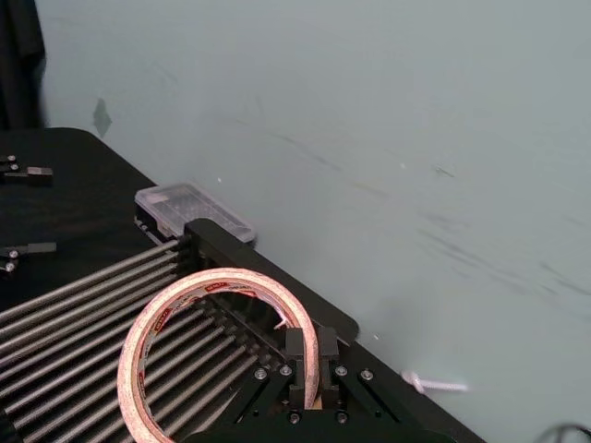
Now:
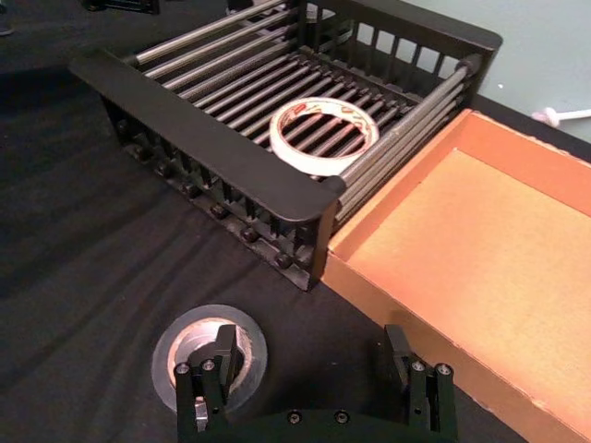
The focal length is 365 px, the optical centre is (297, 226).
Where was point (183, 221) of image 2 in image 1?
out of view
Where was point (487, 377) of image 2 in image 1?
out of view
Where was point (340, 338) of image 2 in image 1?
out of view
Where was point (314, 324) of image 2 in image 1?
out of view
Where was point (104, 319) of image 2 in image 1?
out of view
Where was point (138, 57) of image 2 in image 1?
out of view
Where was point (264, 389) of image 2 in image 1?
out of view
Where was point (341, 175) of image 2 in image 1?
out of view
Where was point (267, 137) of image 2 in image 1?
[115, 406]
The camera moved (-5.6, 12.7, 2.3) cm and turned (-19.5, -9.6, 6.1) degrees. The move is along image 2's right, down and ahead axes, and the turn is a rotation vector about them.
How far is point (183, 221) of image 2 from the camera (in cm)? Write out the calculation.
Same point in image 1: out of view, so can't triangulate
Depth by eye: about 27.6 cm
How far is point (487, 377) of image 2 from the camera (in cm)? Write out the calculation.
Same point in image 1: out of view, so can't triangulate
Depth by eye: about 18.2 cm
